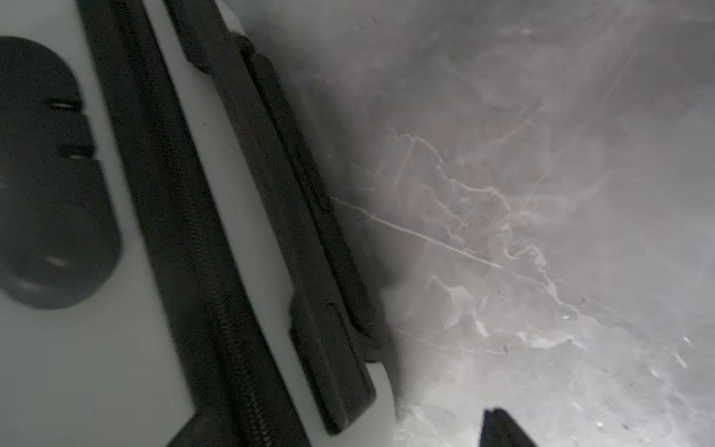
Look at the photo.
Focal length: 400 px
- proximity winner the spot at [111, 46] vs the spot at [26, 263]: The spot at [26, 263].
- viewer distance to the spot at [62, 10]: 15 centimeters.
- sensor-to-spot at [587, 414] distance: 18 centimeters.
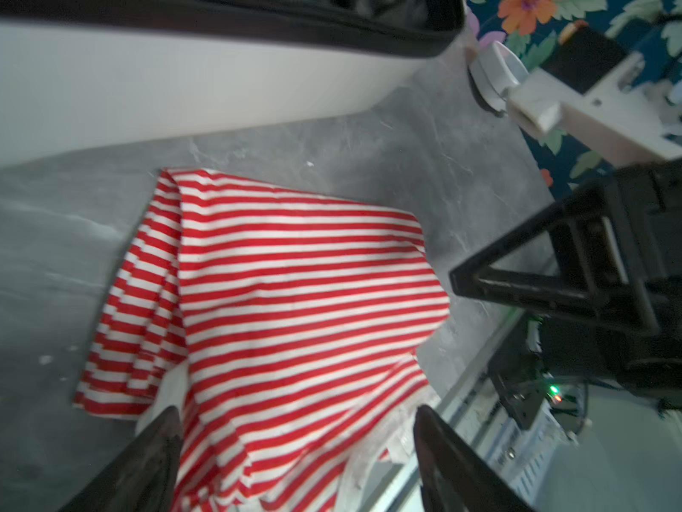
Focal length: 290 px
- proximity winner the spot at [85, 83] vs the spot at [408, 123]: The spot at [85, 83].
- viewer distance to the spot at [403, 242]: 25 centimeters.
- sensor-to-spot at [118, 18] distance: 9 centimeters.
